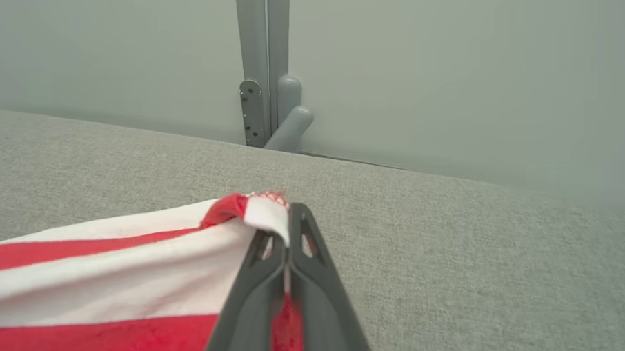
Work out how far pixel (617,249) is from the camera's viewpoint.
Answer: Around 24.8cm.
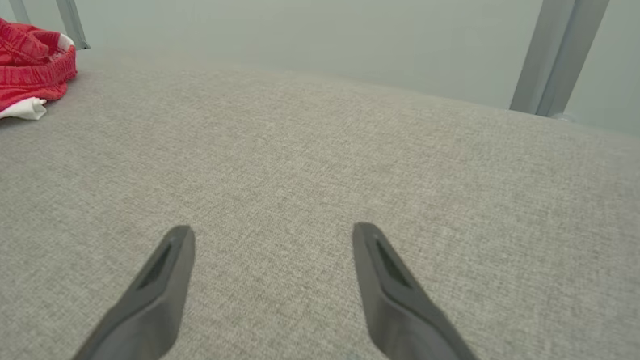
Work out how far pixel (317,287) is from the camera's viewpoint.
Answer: Around 15.6cm.
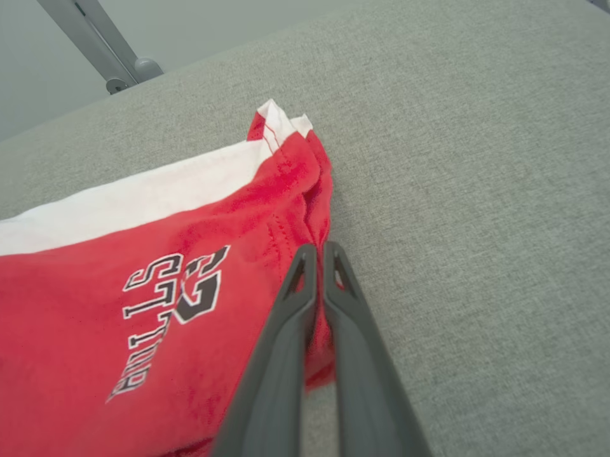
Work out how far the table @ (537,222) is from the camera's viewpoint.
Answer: Around 14.1cm.
